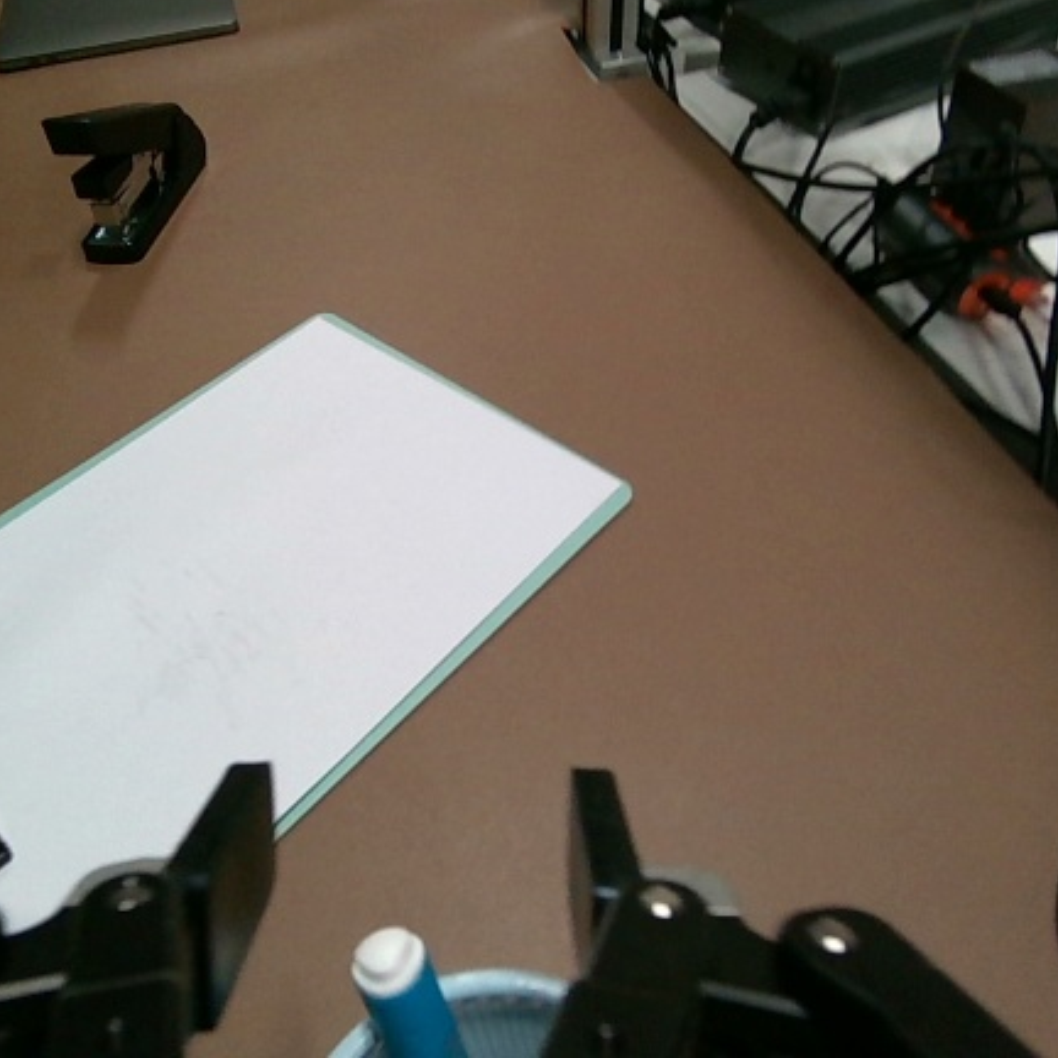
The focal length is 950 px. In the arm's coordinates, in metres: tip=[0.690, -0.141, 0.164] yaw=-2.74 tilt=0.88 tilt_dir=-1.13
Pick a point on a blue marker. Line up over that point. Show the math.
Blue marker: pixel (412, 1002)
Going straight down, the gripper lands at: (480, 1053)
Gap right in the picture ≈ -0.002 m
Gap up in the picture ≈ -0.027 m (measured in the arm's xy plane; from this camera angle, the point appears above the landing spot)
Picture right, in the arm's axes = (cos(yaw), sin(yaw)) = (cos(-2.74), sin(-2.74)) = (-0.920, -0.391)
Picture up, in the arm's axes = (-sin(yaw), cos(yaw)) = (0.391, -0.920)
Move = gap right * picture right + gap up * picture up = -0.002 * (-0.920, -0.391) + (-0.027) * (0.391, -0.920) = (-0.009, 0.026) m
Target = tip + move = (0.690, -0.141) + (-0.009, 0.026) = (0.681, -0.115) m
Distance to move = sqrt((-0.009)^2 + 0.026^2) = 0.028 m
Lined up before the move (within 0.02 m)? 0.028 >= 0.02, so no
